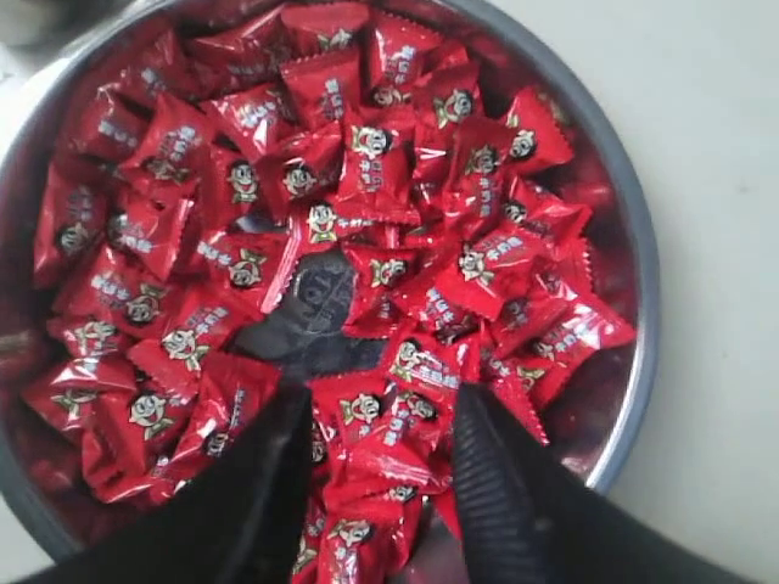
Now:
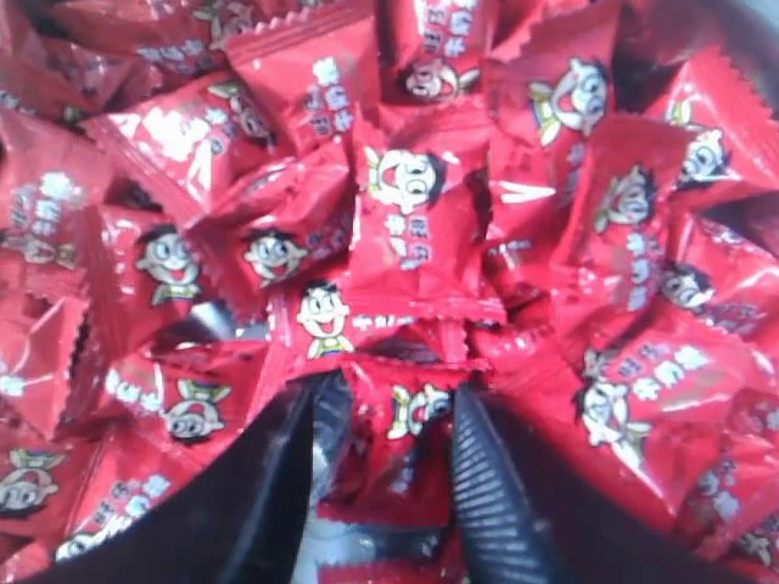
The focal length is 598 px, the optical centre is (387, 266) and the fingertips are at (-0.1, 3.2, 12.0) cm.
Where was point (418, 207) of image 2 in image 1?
[377, 156]
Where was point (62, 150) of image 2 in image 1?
[191, 115]
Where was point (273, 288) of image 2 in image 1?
[295, 202]
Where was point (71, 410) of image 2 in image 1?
[175, 266]
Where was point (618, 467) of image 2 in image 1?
[477, 287]
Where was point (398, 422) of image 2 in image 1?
[375, 278]
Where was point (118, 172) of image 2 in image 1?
[218, 130]
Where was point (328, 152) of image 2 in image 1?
[330, 128]
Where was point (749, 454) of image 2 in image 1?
[537, 294]
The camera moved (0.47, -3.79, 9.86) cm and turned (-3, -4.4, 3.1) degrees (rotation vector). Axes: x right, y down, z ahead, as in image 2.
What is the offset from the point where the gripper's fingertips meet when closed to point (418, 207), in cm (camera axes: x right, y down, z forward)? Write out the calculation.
Match in image 1: (377, 156)
Lens distortion: small
Corrected for the turn = (377, 156) rotated by (3, 4.4, -3.1) degrees = (416, 123)
Disparity in y = 123 - 207 = -84 px
Pixels from centre = 123 - 266 = -143 px
Depth = (focal length × move down - pixels from centre × move ahead) / disparity = (598 × (-3.79) - (-143) × 9.86) / (-84) = (-2266.42 - (-1409.98)) / (-84) = -856.44 / (-84) = 10.2 cm
Right of the camera = (x - centre x) × depth / focal length = (418 - 387) × 10.2 / 598 = 0.5 cm
Down from the camera = (y - centre y) × depth / focal length = (207 - 266) × 10.2 / 598 = -1.0 cm
From the fingertips = (right, down, depth) - fingertips = (0.5, -1.0, 10.2) - (-0.1, 3.2, 12.0) = (0.6, -4.2, -1.8) cm
Between the fingers? no
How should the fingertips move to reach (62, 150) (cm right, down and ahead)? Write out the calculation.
Match in image 1: (191, 115)
Lens distortion: small
Corrected for the turn = (191, 115) rotated by (3, 4.4, -3.1) degrees = (230, 95)
Disparity in x = 230 - 62 = 168 px
Pixels from centre = 230 - 387 = -157 px
Depth = (focal length × move right - pixels from centre × move ahead) / disparity = (598 × 0.47 - (-157) × 9.86) / 168 = (281.06 - (-1548.02)) / 168 = 1829.08 / 168 = 10.9 cm
Right of the camera = (x - centre x) × depth / focal length = (62 - 387) × 10.9 / 598 = -5.9 cm
Down from the camera = (y - centre y) × depth / focal length = (150 - 266) × 10.9 / 598 = -2.1 cm
From the fingertips = (right, down, depth) - fingertips = (-5.9, -2.1, 10.9) - (-0.1, 3.2, 12.0) = (-5.8, -5.3, -1.1) cm
Between the fingers? no
